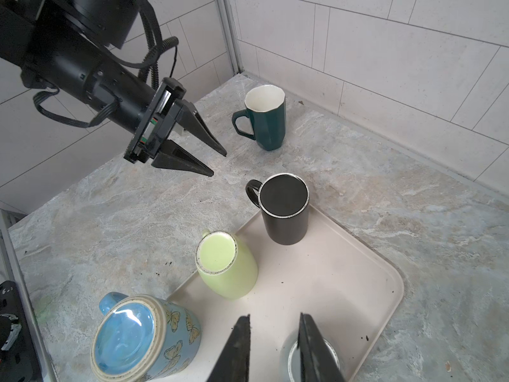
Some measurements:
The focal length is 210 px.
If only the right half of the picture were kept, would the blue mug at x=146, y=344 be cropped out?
Yes
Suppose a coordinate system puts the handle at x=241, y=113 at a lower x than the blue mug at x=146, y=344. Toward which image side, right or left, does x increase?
Left
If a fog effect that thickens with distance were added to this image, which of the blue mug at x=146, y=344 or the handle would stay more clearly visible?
The blue mug
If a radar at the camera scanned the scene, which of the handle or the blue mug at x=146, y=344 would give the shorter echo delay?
The blue mug
